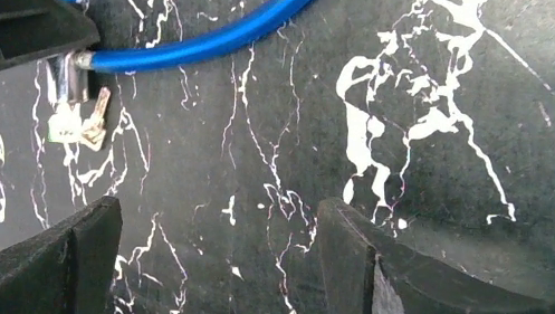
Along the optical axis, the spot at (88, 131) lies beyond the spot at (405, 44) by 10.7 centimeters.
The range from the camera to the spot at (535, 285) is 19.3 centimeters.
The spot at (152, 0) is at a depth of 26.4 centimeters.
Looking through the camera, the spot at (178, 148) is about 27.3 centimeters away.
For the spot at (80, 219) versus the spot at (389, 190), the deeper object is the spot at (389, 190).
